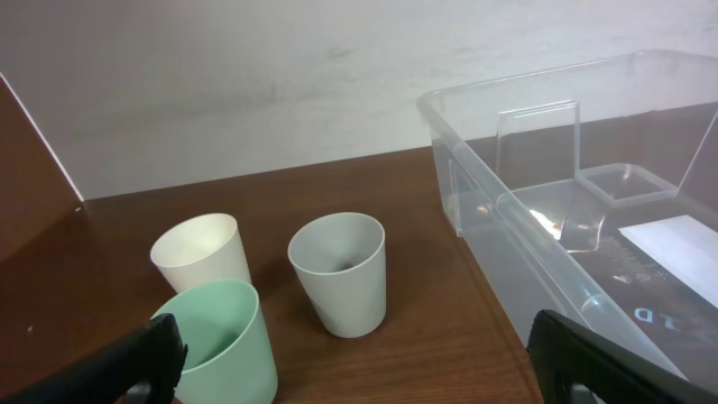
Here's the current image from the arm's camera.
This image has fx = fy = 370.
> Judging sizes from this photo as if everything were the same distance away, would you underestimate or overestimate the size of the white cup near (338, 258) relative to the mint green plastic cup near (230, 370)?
underestimate
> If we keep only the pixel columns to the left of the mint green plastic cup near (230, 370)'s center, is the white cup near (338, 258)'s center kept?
no
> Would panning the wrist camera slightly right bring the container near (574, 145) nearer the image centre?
yes
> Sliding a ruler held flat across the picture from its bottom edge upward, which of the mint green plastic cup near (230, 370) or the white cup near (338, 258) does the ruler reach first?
the mint green plastic cup
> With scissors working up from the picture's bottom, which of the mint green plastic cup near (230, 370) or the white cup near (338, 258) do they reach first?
the mint green plastic cup
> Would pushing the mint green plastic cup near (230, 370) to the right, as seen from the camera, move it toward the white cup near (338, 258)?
yes
